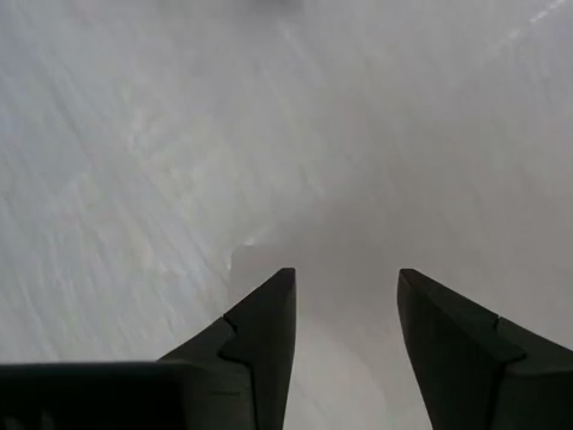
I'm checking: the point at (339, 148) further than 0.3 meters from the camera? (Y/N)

N

